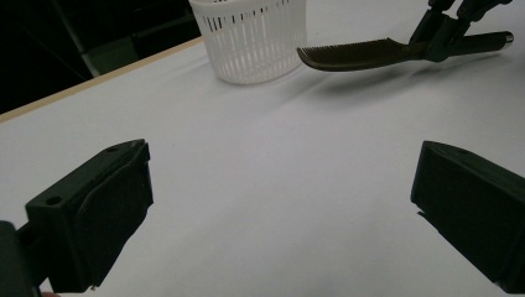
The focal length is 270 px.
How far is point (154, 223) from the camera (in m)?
0.185
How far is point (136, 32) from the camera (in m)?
1.358
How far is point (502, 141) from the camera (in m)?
0.200
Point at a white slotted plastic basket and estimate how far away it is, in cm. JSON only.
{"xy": [251, 29], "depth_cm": 27.9}
